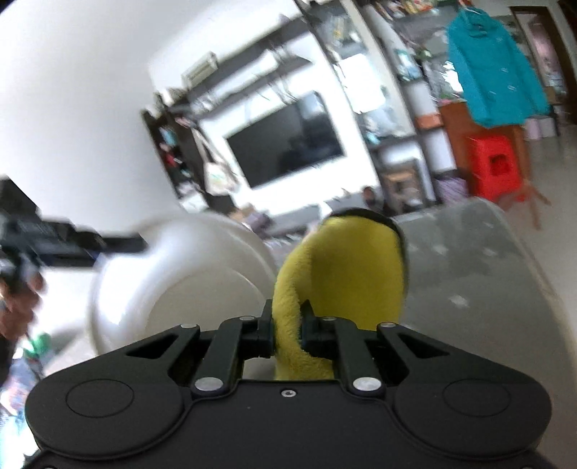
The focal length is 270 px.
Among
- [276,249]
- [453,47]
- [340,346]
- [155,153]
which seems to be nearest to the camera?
[340,346]

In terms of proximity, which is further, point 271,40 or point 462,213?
point 271,40

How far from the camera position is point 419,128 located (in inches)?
69.41

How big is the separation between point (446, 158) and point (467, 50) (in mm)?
1082

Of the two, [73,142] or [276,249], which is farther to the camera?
[73,142]

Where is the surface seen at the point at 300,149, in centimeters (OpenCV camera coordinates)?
(11.1, -84.4, 244.8)

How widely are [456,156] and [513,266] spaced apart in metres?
2.051

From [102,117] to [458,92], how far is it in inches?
135.13

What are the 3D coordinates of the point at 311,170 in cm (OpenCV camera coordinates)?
(21.6, -65.9, 255.7)

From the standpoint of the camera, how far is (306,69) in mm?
2085

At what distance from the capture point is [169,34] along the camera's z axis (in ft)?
7.002

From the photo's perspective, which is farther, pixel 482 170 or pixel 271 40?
pixel 271 40

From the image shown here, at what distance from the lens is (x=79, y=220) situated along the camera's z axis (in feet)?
6.129

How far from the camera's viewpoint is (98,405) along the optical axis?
0.041 meters

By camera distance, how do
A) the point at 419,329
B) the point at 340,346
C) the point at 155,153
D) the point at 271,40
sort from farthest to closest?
1. the point at 155,153
2. the point at 271,40
3. the point at 419,329
4. the point at 340,346

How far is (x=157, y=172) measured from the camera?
268.3 centimetres

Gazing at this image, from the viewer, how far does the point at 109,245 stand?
0.194 meters

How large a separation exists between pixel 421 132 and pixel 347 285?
2.116 meters

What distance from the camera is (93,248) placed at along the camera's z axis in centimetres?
18.6

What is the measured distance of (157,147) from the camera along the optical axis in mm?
2705

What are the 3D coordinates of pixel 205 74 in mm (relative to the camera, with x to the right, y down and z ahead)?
(-800, -1567, 2148)

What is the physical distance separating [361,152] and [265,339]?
2.431 meters

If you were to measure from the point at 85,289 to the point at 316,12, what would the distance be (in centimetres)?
292.1
